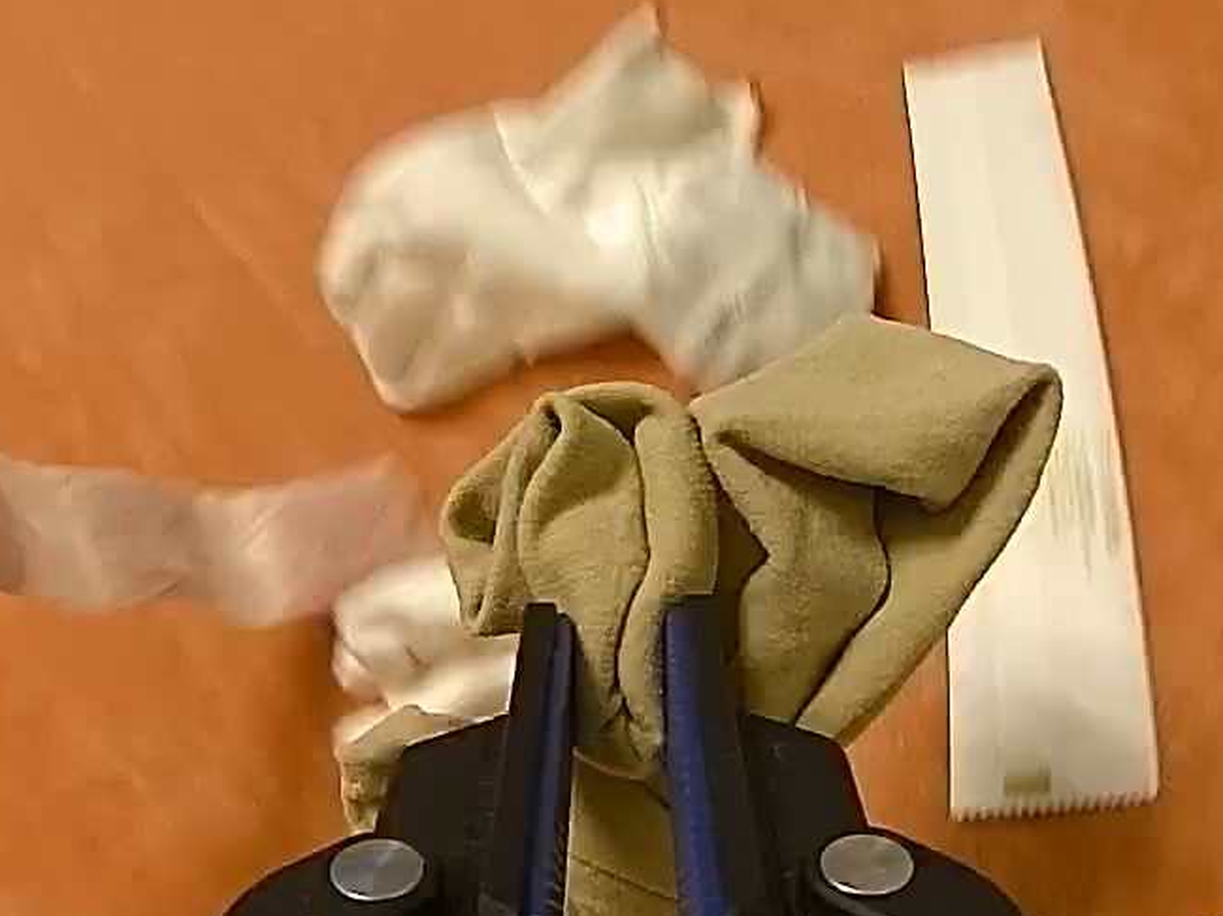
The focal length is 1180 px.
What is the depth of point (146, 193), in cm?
44.3
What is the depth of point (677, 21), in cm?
39.8
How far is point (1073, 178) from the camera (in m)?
0.30
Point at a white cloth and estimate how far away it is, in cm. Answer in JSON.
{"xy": [515, 232], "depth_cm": 30.4}
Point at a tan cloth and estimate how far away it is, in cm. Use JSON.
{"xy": [850, 487], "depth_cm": 13.9}
